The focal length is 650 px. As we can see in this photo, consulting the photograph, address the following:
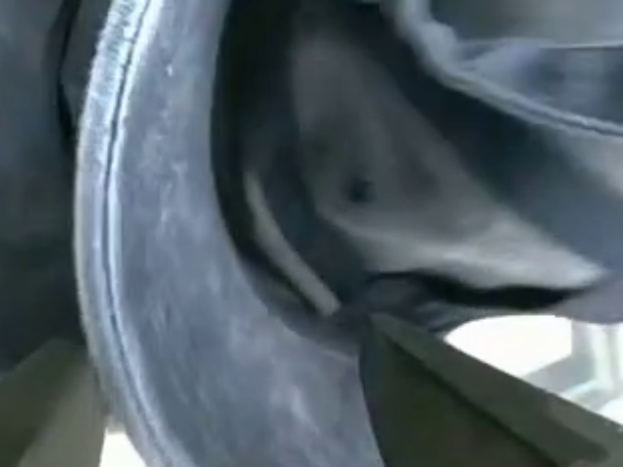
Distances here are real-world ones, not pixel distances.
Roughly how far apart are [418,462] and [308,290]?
0.050m

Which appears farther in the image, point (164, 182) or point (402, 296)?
point (402, 296)

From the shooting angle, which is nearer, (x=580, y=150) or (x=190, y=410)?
(x=190, y=410)

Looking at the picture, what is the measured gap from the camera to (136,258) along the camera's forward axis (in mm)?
90

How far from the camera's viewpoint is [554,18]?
0.121 metres

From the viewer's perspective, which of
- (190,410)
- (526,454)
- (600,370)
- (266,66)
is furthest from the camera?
(600,370)

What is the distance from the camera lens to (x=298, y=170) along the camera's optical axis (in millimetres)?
131

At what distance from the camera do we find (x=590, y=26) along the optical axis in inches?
4.82

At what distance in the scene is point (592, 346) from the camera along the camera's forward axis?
0.373 meters

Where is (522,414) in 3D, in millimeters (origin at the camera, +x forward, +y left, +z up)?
(77, -23, -20)

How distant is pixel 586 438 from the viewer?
2.83 inches

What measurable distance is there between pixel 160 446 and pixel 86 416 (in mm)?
13

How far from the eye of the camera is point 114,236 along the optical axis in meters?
0.083

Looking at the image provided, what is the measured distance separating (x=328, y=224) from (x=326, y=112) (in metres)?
0.022

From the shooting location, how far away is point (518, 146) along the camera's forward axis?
0.409 feet

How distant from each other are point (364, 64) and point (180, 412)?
7.0 centimetres

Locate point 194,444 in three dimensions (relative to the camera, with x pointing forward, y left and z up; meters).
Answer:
(0.096, 0.018, -0.032)

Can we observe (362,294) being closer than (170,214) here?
No

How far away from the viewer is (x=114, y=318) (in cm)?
8.5

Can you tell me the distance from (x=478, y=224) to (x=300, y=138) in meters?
0.037

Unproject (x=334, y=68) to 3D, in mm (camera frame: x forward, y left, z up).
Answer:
(125, -4, 31)

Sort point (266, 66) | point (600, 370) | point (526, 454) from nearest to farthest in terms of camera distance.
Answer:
point (526, 454), point (266, 66), point (600, 370)
